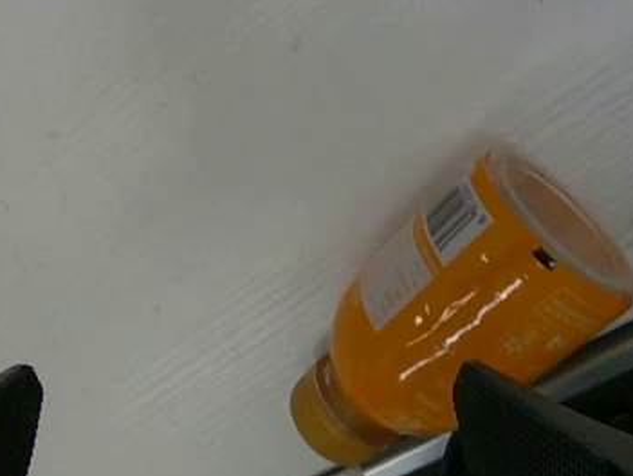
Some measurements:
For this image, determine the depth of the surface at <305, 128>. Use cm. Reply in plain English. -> 26 centimetres, roughly.
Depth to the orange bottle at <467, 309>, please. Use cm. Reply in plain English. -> Its depth is about 20 centimetres.
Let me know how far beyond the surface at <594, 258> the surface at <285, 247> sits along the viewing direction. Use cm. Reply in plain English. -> Around 7 centimetres, I think.
